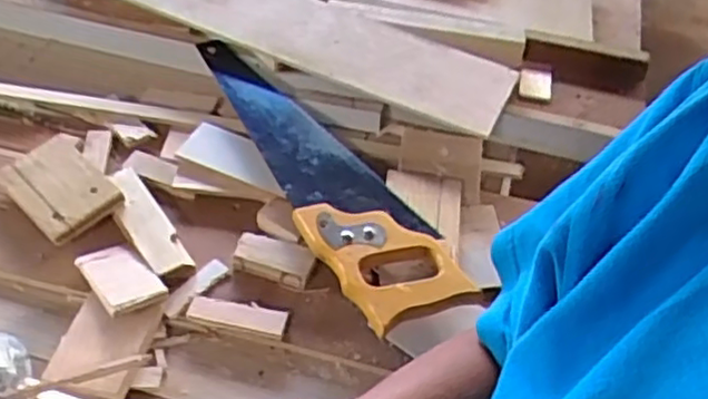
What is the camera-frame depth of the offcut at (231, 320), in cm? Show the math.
Edges: (188, 305), (285, 326)
Physical size parallel to the image plane ≈ 8.2 cm
Apparent size = √((285 − 188)² + (326 − 305)²) = 99 px
Focal length ≈ 740 px
Depth = focal length × physical size ÷ apparent size = 740 × 8.2 ÷ 99 = 61.3 cm
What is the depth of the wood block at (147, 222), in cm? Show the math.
Edges: (110, 174), (182, 276)
Physical size parallel to the image plane ≈ 11.1 cm
Apparent size = √((182 − 110)² + (276 − 174)²) = 125 px
Depth = focal length × physical size ÷ apparent size = 740 × 11.1 ÷ 125 = 65.7 cm
